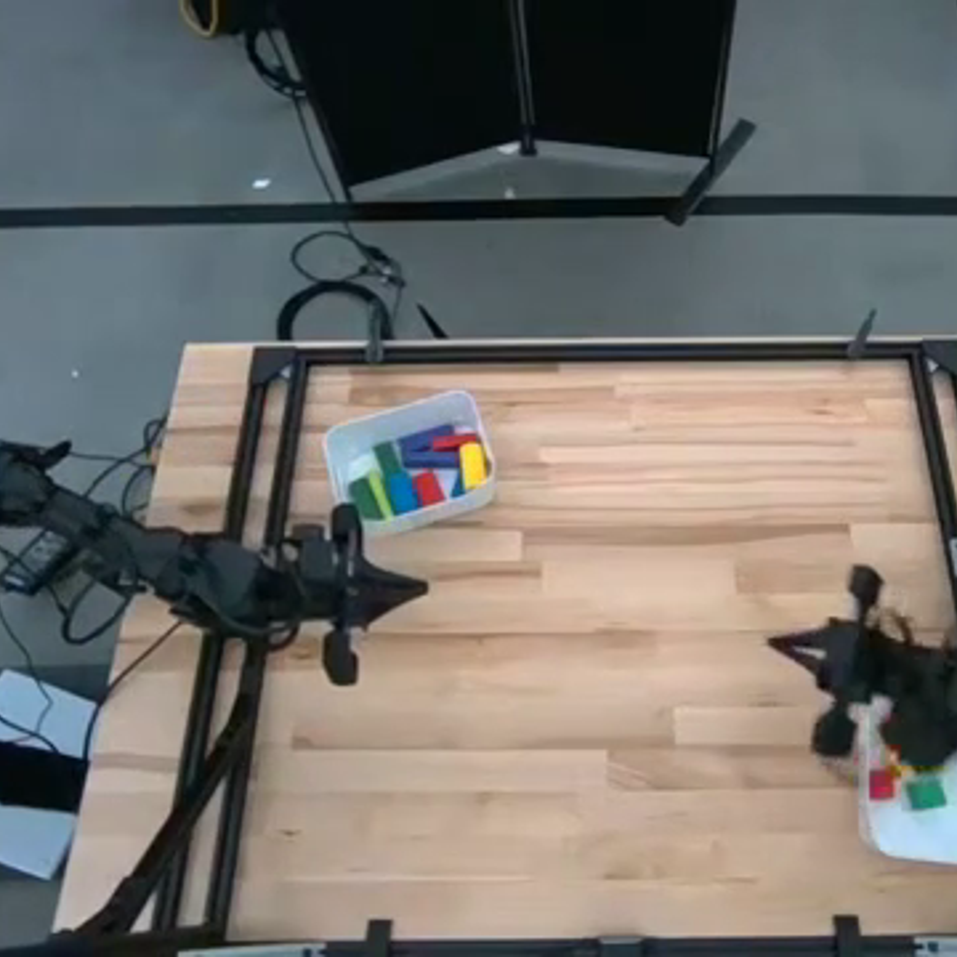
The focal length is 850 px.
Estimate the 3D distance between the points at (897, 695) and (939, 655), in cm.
6.6
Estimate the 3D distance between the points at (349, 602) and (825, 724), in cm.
48.0
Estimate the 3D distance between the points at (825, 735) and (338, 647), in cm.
46.9
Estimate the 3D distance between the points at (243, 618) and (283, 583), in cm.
5.2
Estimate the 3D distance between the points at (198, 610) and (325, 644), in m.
0.178
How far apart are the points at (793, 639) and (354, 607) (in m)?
0.443
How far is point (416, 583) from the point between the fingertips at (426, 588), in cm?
1.3
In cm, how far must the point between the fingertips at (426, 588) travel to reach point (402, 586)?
2.5
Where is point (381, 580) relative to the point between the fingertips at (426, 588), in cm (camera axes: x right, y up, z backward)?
-4.5, 1.0, 1.1
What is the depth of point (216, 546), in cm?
78.8
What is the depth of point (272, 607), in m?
0.849
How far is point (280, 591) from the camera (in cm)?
84.8
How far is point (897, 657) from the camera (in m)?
0.776
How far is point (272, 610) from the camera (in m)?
0.850
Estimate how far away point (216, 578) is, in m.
0.775
